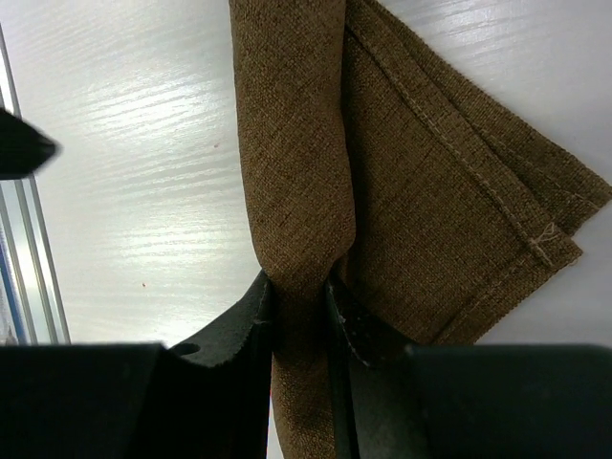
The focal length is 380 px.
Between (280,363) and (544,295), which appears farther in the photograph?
(280,363)

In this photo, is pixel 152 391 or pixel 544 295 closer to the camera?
pixel 152 391

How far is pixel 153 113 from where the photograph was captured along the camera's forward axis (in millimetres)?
186

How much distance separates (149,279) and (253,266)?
2.95 inches

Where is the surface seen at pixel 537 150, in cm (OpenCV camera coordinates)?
(7.0, -2.4, 11.2)

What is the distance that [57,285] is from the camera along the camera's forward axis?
0.849 feet

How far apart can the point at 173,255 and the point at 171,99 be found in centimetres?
7.8

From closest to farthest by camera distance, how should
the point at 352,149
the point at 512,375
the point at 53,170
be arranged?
the point at 512,375
the point at 352,149
the point at 53,170

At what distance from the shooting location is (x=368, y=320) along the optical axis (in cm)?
9.4

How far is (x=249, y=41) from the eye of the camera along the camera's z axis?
118mm

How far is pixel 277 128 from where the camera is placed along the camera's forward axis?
0.118 m

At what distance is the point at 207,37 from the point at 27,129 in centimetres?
9.5

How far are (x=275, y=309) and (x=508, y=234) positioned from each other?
80 mm

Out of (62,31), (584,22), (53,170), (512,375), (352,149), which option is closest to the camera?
(512,375)

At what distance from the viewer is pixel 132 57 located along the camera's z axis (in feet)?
0.612

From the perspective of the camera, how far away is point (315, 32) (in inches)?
4.49

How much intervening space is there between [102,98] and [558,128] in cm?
21.2

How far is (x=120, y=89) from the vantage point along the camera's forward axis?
195 mm

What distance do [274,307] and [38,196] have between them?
0.214 m

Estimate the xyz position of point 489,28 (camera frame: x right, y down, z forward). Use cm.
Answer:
(5.7, -6.2, 11.3)

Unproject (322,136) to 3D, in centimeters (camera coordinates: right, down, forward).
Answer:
(0.6, -3.0, 11.9)

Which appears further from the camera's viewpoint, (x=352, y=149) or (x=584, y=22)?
(x=352, y=149)

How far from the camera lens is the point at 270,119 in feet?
0.388
